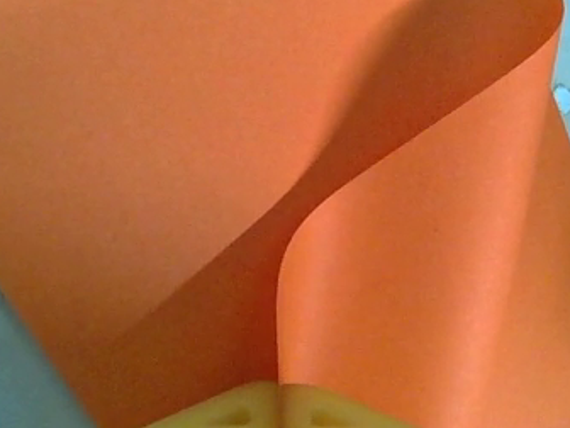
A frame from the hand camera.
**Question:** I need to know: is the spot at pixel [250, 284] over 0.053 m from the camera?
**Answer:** yes

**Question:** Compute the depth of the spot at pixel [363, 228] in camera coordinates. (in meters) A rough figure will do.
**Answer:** Maybe 0.10 m.

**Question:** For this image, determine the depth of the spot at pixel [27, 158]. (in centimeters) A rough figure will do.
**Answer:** Approximately 8 cm.

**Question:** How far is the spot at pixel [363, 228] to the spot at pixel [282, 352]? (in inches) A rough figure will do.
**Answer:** About 1 in, straight-line.

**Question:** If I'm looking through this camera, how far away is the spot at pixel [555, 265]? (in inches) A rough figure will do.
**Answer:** 5 in.

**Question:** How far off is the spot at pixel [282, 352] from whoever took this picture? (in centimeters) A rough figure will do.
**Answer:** Looks like 10 cm.

